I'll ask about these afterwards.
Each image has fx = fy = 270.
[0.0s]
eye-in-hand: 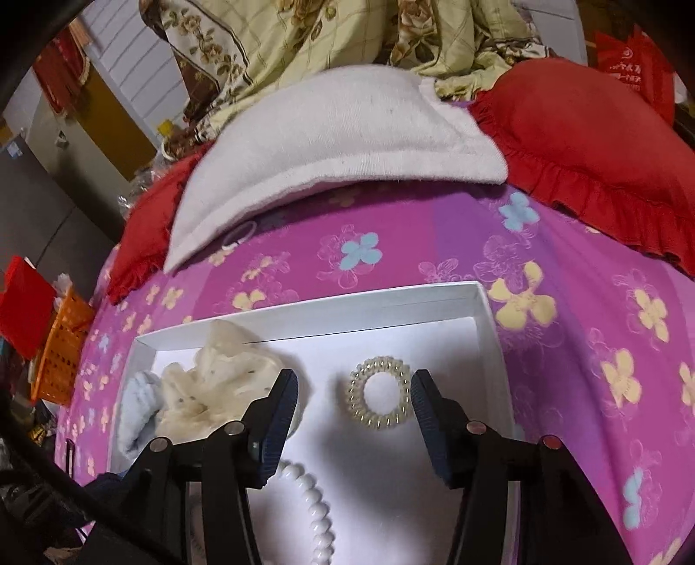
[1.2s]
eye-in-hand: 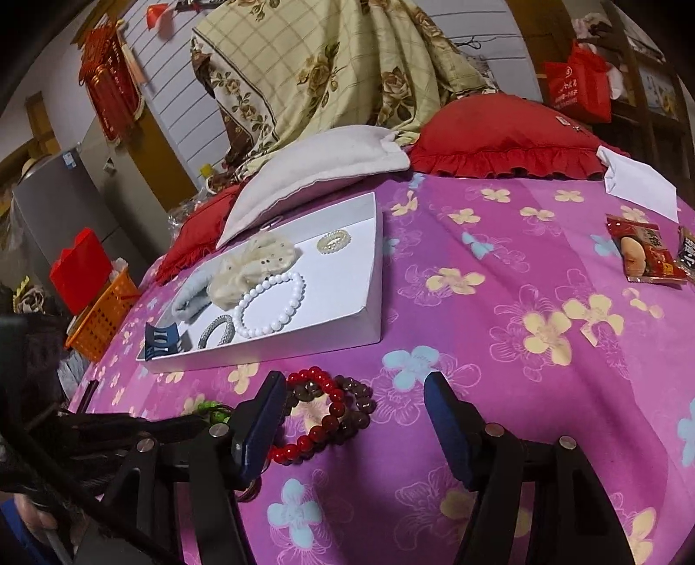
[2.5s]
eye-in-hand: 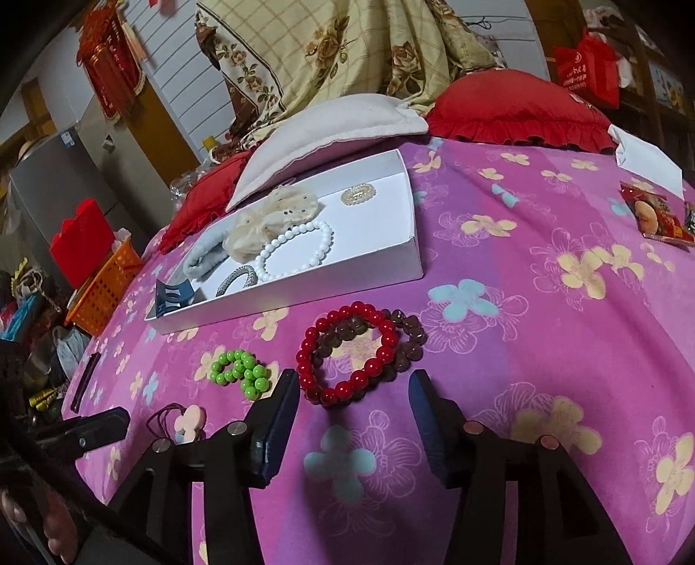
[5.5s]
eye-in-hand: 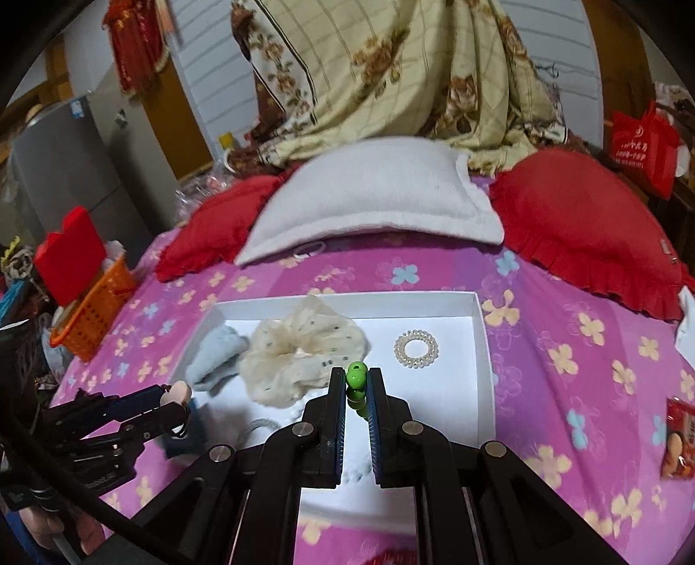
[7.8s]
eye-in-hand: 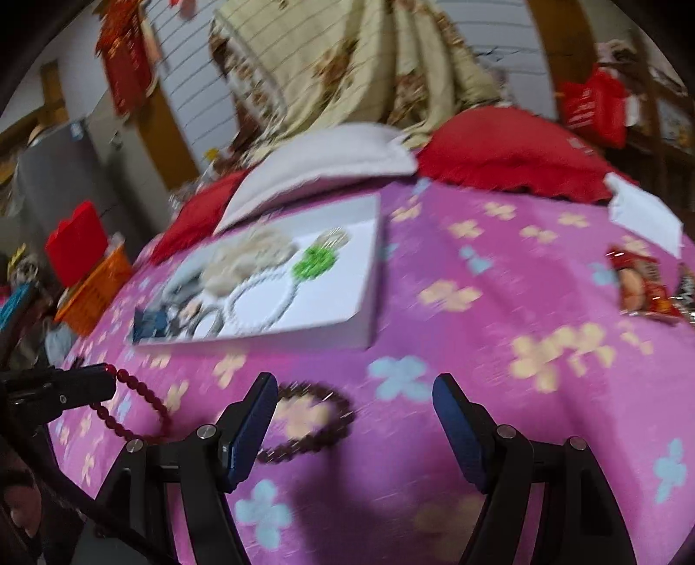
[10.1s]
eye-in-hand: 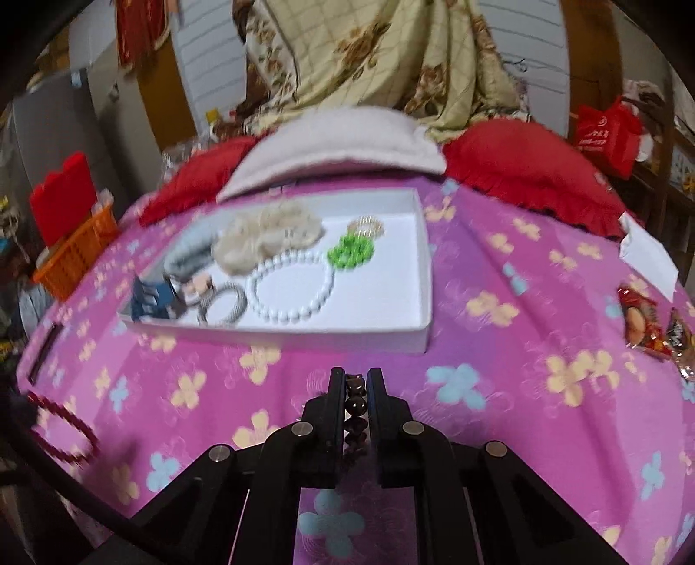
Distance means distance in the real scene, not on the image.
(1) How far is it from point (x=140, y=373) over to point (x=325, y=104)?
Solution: ~93.6 centimeters
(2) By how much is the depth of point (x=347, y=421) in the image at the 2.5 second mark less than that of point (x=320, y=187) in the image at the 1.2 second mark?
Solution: 30.0 centimeters
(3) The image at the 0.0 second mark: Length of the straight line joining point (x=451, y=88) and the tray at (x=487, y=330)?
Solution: ~61.9 centimeters
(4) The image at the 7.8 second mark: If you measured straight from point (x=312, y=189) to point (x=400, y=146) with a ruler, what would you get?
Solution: ~17.6 centimeters
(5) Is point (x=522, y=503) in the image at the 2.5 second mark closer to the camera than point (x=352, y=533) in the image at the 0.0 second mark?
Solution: Yes
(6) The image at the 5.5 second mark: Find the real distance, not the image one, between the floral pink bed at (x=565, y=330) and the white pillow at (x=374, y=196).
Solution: ~28.8 centimeters
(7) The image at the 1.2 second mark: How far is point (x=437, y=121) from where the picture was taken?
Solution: ~37.3 centimeters
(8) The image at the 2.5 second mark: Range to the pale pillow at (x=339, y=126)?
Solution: ~37.9 centimeters
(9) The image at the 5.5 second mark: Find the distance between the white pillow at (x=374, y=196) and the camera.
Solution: ~33.9 centimeters
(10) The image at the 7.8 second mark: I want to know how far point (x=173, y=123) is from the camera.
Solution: ~94.0 centimeters
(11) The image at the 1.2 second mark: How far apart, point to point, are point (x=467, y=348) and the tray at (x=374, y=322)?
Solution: ~6.3 centimeters
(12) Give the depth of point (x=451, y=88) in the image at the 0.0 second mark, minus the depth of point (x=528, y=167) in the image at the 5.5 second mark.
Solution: 10.5 centimeters
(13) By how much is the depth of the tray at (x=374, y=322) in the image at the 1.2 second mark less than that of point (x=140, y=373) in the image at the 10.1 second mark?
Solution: 3.0 centimeters
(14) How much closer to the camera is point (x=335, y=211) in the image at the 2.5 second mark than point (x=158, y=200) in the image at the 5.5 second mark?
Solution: 100.7 centimeters
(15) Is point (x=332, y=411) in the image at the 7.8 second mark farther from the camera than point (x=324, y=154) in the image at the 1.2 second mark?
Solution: No
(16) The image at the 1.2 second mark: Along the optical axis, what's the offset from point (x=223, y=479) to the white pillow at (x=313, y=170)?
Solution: ~36.0 centimeters
